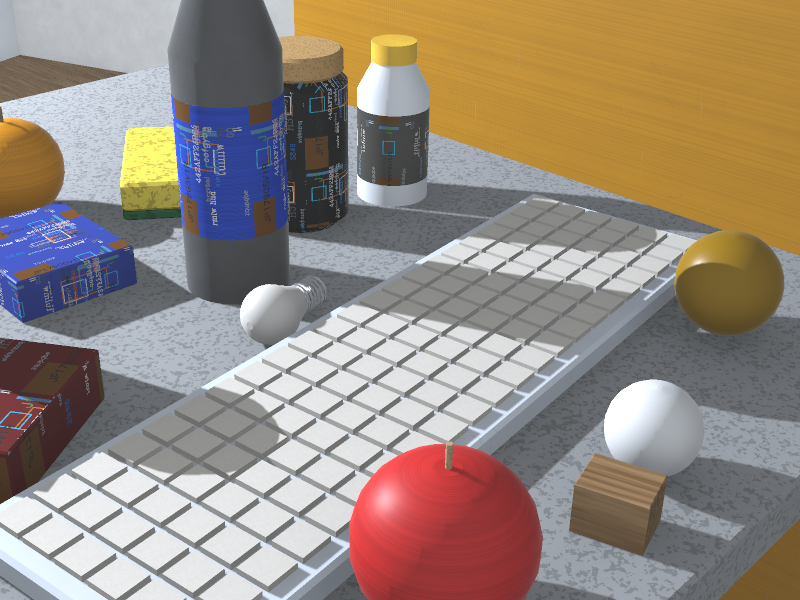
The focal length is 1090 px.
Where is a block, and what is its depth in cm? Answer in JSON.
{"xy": [618, 503], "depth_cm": 43.2}
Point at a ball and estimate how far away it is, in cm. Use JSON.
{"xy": [729, 283], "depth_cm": 56.1}
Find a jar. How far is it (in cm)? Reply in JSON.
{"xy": [315, 132], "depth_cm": 66.7}
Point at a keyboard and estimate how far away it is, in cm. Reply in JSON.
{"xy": [339, 413], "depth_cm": 49.3}
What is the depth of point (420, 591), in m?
0.364
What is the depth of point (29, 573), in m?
0.405
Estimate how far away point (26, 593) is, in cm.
41.0
